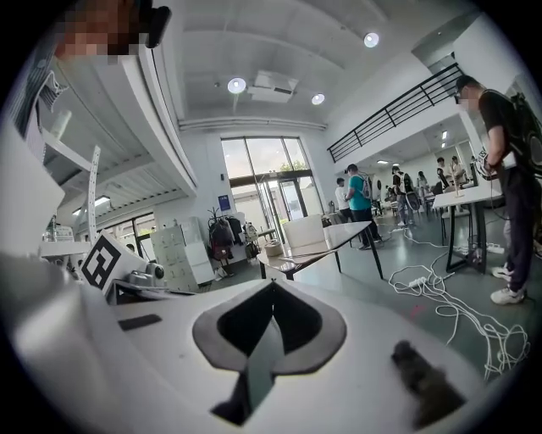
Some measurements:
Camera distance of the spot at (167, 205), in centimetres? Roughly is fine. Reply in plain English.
310cm, roughly.
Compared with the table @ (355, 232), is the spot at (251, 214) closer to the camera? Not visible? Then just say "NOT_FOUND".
No
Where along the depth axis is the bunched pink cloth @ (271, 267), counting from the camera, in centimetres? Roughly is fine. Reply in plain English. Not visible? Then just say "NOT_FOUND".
NOT_FOUND
